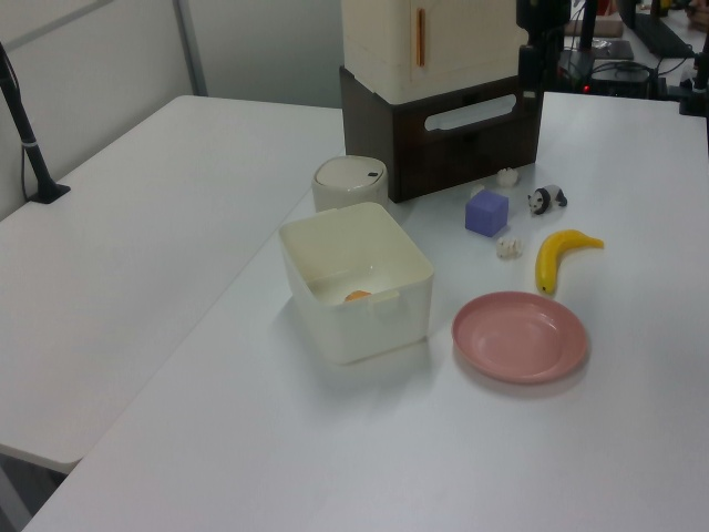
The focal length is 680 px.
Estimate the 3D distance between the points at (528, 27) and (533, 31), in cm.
0.9
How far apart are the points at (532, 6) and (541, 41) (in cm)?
5.0
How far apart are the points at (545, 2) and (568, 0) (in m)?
0.04
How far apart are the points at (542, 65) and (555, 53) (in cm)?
6.7
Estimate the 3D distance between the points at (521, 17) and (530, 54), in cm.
5.9
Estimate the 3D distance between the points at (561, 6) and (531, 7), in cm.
3.9
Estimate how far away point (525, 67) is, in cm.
93.4
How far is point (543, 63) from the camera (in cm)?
95.5
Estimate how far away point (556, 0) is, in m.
0.90
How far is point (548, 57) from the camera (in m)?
0.96
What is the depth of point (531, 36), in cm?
93.9
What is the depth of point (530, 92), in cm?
96.8
